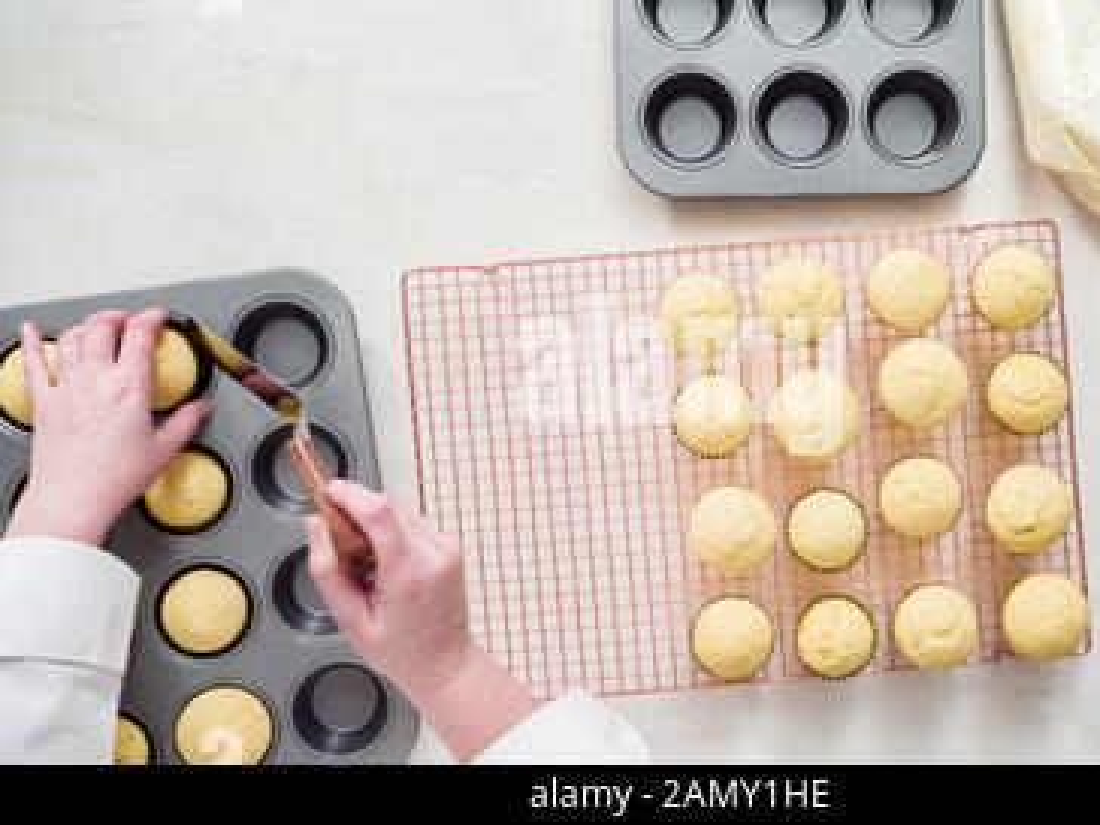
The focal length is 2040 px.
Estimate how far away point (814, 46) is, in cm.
135.1
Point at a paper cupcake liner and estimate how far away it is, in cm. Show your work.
Location: (213, 518)
Edge pixels: (161, 530), (231, 469)
Size in the image = √((231 − 161)² + (530 − 469)²) = 93 px
True size ≈ 5.9 cm
Distance = focal length × true size / size in the image = 2040 × 5.9 / 93 = 129.4 cm
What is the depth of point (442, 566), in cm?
115.4
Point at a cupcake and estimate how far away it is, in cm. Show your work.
Location: (225, 729)
Edge pixels: (176, 732), (273, 723)
Size in the image = √((273 − 176)² + (732 − 723)²) = 97 px
True size ≈ 6.1 cm
Distance = focal length × true size / size in the image = 2040 × 6.1 / 97 = 128.3 cm
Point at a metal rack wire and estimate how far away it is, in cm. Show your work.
Location: (630, 488)
Edge pixels: (418, 463), (1071, 439)
Size in the image = √((1071 − 418)² + (463 − 439)²) = 653 px
True size ≈ 43.2 cm
Distance = focal length × true size / size in the image = 2040 × 43.2 / 653 = 135.0 cm
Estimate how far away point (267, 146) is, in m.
1.37
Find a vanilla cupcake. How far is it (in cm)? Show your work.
Location: (923, 385)
Edge pixels: (892, 352), (950, 415)
Size in the image = √((950 − 892)² + (415 − 352)²) = 86 px
True size ≈ 5.5 cm
Distance = focal length × true size / size in the image = 2040 × 5.5 / 86 = 130.5 cm
